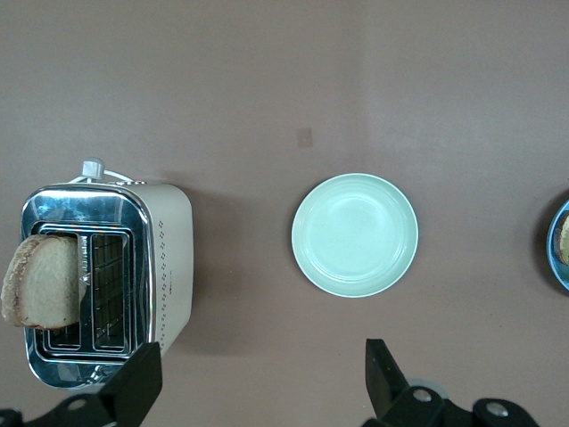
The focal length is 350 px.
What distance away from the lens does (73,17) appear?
53.9cm

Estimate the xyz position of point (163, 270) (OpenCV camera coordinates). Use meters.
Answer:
(-0.149, 0.070, 0.426)

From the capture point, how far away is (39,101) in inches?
21.76

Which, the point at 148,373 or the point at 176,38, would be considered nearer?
the point at 148,373

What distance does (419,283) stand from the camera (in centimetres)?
57.1

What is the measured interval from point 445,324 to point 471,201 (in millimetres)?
211

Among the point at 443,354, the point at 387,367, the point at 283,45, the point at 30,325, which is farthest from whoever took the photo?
the point at 443,354

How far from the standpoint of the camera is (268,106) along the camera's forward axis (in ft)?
1.79

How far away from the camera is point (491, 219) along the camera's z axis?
0.56 metres

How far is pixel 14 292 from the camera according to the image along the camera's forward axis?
13.32 inches

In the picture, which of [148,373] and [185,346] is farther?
[185,346]

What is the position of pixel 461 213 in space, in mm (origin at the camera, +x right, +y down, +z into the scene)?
(288, 0, 558)

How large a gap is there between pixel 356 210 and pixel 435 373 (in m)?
0.32

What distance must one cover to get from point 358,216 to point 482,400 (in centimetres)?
46.1

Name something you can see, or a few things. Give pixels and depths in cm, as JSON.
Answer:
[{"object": "mint-green plate", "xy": [353, 234], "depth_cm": 55.7}, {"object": "toaster", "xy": [106, 281], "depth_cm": 41.1}, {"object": "blue plate", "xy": [553, 256], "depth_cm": 54.9}, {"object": "slice", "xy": [42, 281], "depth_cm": 36.3}]

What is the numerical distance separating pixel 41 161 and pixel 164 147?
0.672 feet

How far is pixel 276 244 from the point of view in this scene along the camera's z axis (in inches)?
22.40

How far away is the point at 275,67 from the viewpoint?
54.1cm
